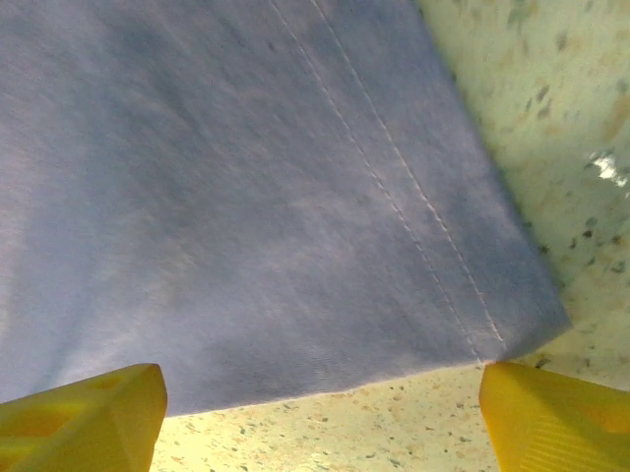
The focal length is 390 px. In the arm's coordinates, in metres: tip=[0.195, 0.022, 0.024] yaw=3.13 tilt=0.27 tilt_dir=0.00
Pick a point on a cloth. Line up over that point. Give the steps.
Cloth: at (254, 199)
Spot straight below the gripper: (337, 339)
Gap right in the image ≈ -0.020 m
Gap up in the image ≈ 0.040 m
Image right, in the arm's axes = (cos(yaw), sin(yaw)) = (cos(3.13), sin(3.13)) = (-1.000, 0.012)
Image up, in the arm's axes = (-sin(yaw), cos(yaw)) = (-0.012, -1.000)
Move = gap right · image right + gap up · image up = -0.020 · (-1.000, 0.012) + 0.040 · (-0.012, -1.000) = (0.020, -0.040) m
Target = tip + move = (0.195, 0.022) + (0.020, -0.040) = (0.215, -0.018) m
Length of the move = √(0.020² + (-0.040)²) = 0.045 m
Already lined up (within 0.02 m)? 0.045 ≥ 0.02, so no
